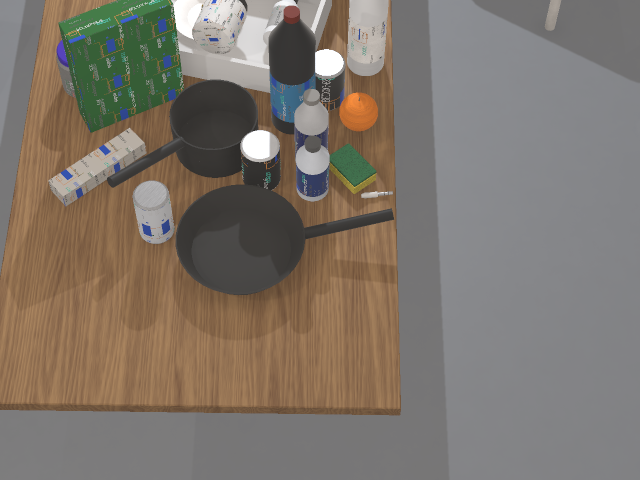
What's the z-distance of the sponge at <351, 168> from the camera?
(a) 2.52 m
(b) 1.49 m
(a)

Depth-wise, the surface at <399, 199> or the pan at <249, 238>: which comes first?
(a) the pan at <249, 238>
(b) the surface at <399, 199>
(a)

How far does the jar at <219, 25> lie from the point of view of this shot?
(a) 2.58 m
(b) 8.61 m
(c) 4.71 m
(a)

At what distance from the camera does the surface at <461, 199> appear?
(a) 1.53 m
(b) 16.09 m
(c) 3.35 m
(d) 7.34 m
(c)

The box at <122, 59> — depth?
(a) 1.61 m
(b) 2.47 m
(b)

From the box at <122, 59>, how far is the jar at <219, 25>?
(a) 0.15 m
(b) 0.22 m
(c) 0.32 m
(b)

The surface at <288, 10>: more than 4 m from the lens or not?
(a) Yes
(b) No
(b)

What's the depth to the surface at <390, 189>?
(a) 1.17 m
(b) 2.53 m
(b)

